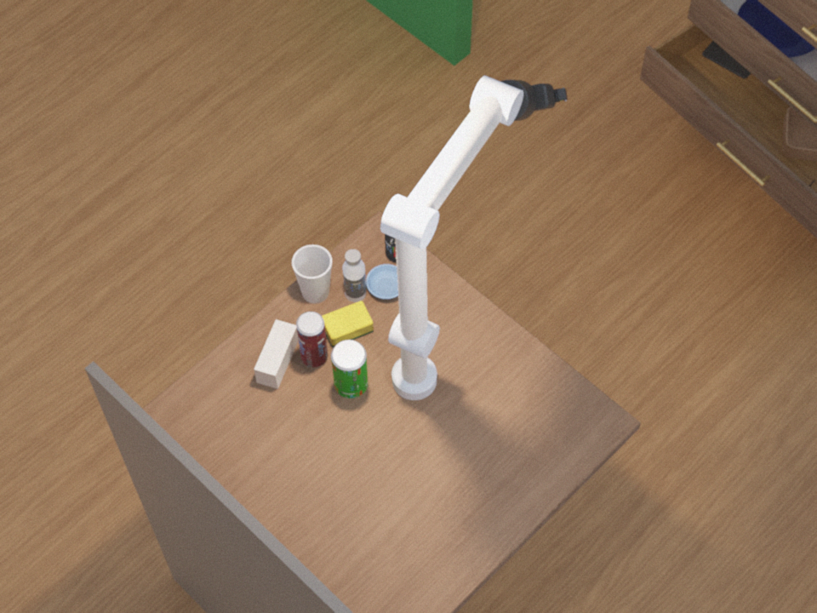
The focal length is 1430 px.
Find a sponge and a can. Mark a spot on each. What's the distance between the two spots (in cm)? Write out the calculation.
Sponge: at (348, 323), depth ≈ 281.1 cm
Can: at (350, 369), depth ≈ 266.5 cm
Offset across the image ≈ 8.3 cm
Depth offset = 281.1 - 266.5 = 14.6 cm
Distance = sqrt(offset across the image^2 + depth offset^2) = sqrt(8.3^2 + 14.6^2) = 16.8 cm
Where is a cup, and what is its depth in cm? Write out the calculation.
Position in the image: (313, 272)
Opposite edges: (311, 245), (311, 302)
Span in pixels = 302 - 245 = 57 px
True span ≈ 11.6 cm
Distance from the camera = focal length * true span / span in pixels = 1430 * 11.6 / 57 = 291.0 cm
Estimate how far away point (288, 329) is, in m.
2.783
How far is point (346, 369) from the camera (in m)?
2.665
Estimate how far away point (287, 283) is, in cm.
387.4
